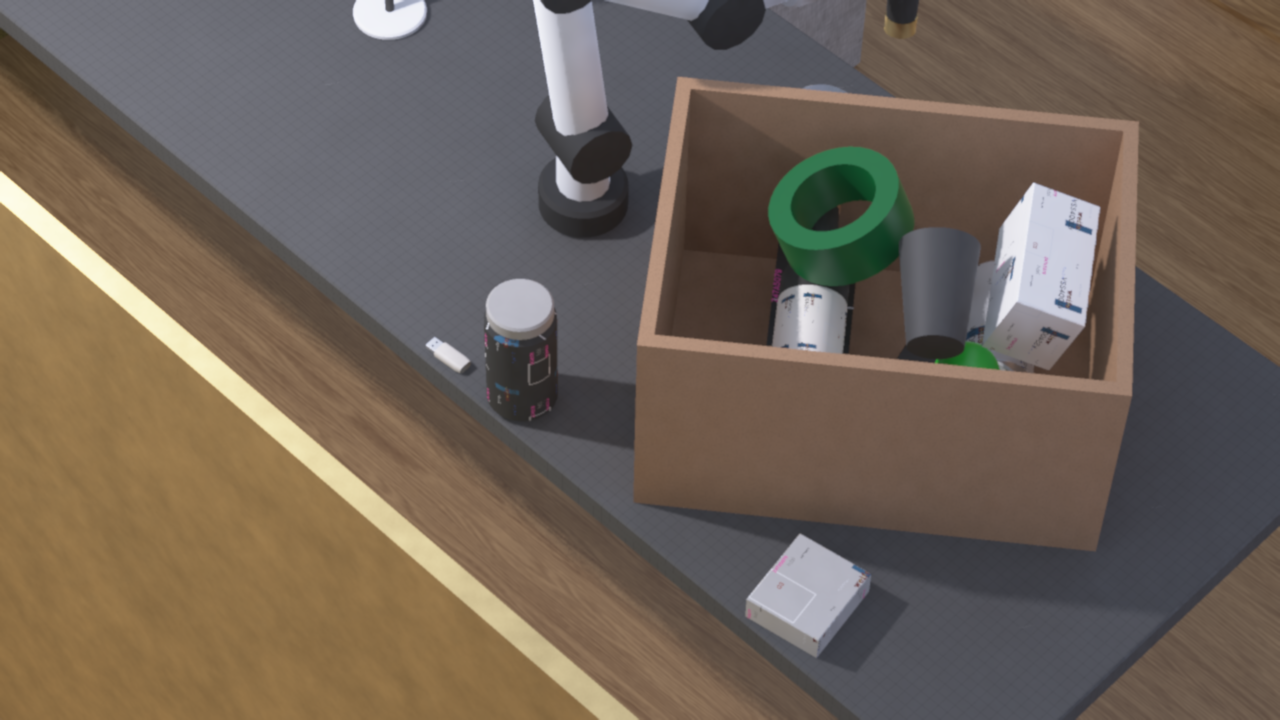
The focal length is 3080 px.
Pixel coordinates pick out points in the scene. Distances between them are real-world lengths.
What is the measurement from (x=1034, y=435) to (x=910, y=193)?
313 mm

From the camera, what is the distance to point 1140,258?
392.3 cm

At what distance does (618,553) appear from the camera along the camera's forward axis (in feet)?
11.911

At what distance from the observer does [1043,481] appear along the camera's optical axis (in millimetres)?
2572

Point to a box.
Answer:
(808, 595)

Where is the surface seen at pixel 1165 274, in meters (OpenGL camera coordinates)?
(0.667, 0.109, -3.907)

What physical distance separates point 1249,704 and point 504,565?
0.875 meters

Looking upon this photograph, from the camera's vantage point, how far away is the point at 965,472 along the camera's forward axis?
8.449 ft

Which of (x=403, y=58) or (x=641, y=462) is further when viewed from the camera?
(x=403, y=58)

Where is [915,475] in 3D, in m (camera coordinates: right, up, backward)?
(0.232, -0.097, -2.587)

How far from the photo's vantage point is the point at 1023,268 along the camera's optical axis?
2.551m

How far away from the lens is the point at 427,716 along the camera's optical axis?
2458 mm

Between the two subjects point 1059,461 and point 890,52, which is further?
point 890,52

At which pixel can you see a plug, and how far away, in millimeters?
[449, 355], 2750 millimeters

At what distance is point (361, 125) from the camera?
2.932 metres

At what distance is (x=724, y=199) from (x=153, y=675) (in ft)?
2.370

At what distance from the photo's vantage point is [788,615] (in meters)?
2.564

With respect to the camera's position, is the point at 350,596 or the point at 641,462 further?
the point at 641,462

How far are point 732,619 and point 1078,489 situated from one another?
31.1 centimetres
